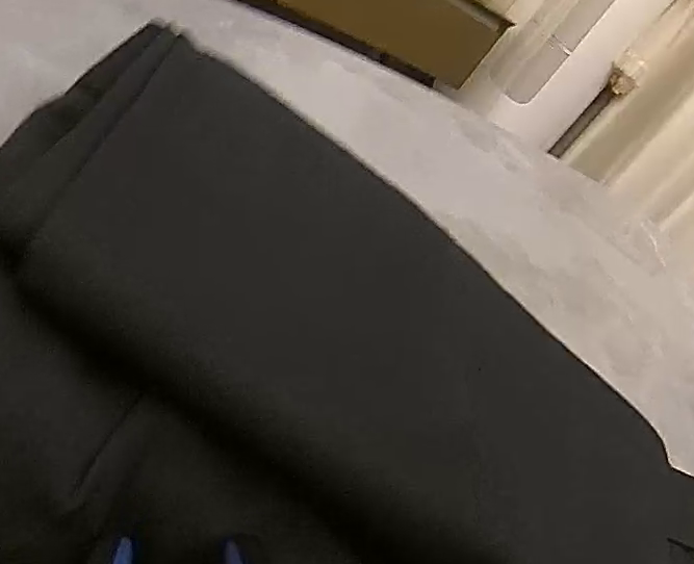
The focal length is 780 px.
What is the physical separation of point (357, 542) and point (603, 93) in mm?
2096

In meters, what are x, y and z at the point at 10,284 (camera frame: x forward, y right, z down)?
(0.154, -0.071, 0.000)

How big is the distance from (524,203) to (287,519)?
443 millimetres

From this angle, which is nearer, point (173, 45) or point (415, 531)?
point (415, 531)

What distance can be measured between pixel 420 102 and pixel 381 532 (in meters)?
0.450

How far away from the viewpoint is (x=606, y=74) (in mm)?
1963

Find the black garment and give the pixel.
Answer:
[272, 322]

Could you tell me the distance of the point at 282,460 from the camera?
162 mm

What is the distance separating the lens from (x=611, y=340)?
0.487 metres

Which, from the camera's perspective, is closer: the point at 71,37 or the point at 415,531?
the point at 415,531

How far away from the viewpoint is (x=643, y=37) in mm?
1916

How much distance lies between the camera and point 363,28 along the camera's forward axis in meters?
1.721

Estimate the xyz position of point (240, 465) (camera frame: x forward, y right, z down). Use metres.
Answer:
(0.162, -0.022, 0.039)

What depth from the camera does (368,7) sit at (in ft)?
5.514

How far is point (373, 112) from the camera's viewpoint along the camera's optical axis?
488 millimetres

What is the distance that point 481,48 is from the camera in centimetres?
187.7

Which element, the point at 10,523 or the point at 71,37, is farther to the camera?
the point at 71,37

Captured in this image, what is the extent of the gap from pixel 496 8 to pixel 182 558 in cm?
190.5
